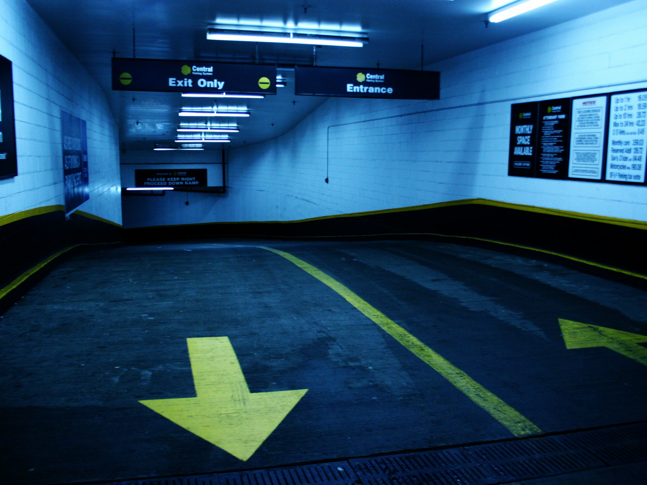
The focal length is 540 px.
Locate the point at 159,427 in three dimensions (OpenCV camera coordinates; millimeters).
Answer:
(-941, 1062, 3117)

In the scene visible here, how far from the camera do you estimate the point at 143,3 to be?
23.7ft

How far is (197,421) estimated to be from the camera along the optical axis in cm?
321

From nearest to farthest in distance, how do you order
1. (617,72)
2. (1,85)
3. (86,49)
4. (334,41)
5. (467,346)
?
1. (467,346)
2. (1,85)
3. (617,72)
4. (334,41)
5. (86,49)

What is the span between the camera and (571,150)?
754cm

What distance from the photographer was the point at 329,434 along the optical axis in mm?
3080

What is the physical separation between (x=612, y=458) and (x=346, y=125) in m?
12.9

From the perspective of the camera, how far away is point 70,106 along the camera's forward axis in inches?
395

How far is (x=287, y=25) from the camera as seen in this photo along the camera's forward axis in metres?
8.19

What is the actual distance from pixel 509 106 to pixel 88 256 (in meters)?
7.25

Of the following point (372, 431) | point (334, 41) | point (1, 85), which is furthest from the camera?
point (334, 41)

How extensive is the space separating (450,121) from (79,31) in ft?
21.6

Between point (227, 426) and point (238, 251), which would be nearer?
point (227, 426)

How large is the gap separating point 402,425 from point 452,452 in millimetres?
349

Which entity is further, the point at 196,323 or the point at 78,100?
the point at 78,100

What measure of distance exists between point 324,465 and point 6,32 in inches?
230

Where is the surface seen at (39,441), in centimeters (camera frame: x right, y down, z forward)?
(-152, 107, 293)

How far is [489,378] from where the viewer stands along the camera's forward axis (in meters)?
3.86

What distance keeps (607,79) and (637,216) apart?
1796mm

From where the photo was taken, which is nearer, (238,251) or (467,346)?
(467,346)

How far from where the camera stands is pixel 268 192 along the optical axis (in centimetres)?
2486

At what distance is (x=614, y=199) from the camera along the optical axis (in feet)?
22.6

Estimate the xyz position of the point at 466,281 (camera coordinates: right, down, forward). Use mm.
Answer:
(1754, 475, 6695)
